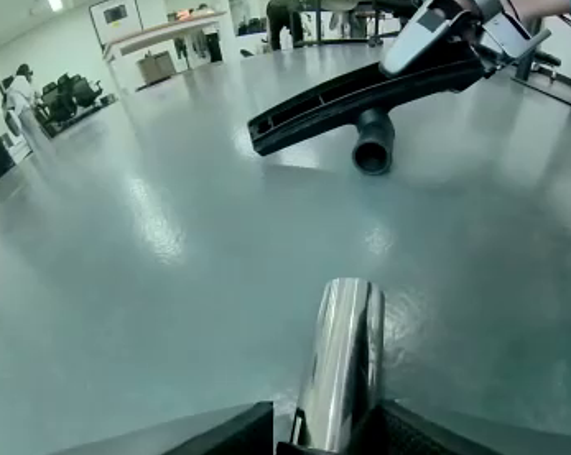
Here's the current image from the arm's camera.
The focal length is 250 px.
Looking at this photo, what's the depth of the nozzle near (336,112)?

25.7 cm.

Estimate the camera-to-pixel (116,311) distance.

16.5 cm.

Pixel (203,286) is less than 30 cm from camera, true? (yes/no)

Yes.

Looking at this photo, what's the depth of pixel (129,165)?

38.5 cm.

